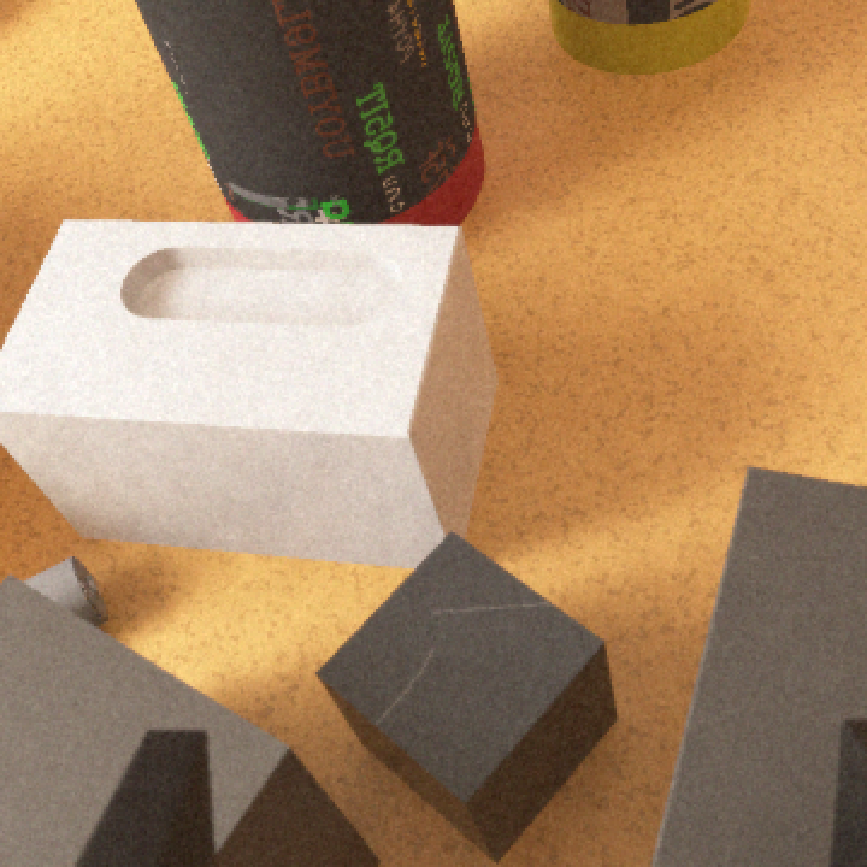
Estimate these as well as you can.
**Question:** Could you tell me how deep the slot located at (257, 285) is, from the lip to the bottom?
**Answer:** 6 mm

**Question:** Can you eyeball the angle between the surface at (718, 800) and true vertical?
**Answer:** 90°

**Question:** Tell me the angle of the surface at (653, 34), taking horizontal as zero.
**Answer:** 89°

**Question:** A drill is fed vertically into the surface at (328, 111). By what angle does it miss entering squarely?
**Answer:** 90°

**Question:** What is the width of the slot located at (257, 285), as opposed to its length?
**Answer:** 17 mm

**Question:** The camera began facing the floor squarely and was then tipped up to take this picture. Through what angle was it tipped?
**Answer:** 36°

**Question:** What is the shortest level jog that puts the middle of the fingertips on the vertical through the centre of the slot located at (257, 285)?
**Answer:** 122 mm

